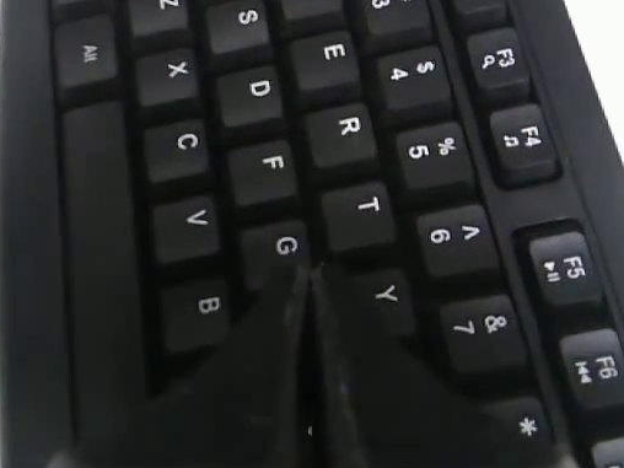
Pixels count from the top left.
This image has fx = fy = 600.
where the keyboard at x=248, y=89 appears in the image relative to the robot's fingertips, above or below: above
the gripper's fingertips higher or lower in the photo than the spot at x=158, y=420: higher
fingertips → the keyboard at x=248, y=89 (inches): 2
